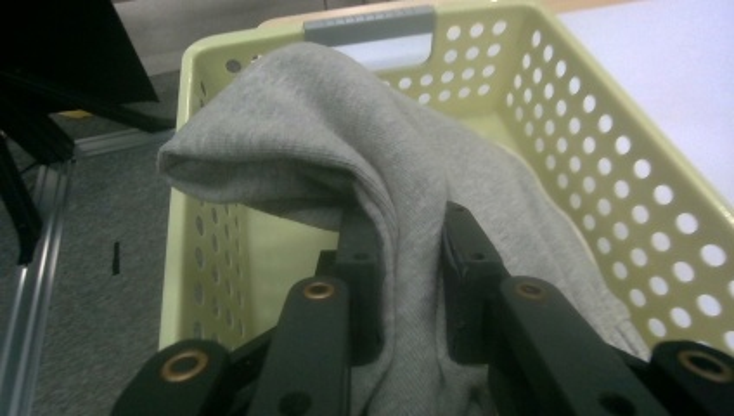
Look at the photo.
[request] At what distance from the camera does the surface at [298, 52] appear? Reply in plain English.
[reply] Roughly 0.100 m.
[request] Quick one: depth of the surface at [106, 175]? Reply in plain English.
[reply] The camera is 1.125 m from the surface at [106, 175].
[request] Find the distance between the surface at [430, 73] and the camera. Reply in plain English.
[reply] Close to 0.250 m.
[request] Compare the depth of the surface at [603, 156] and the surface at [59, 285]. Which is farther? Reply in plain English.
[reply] The surface at [59, 285] is further away.
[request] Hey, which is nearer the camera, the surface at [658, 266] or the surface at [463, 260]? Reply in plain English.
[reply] The surface at [463, 260] is in front.
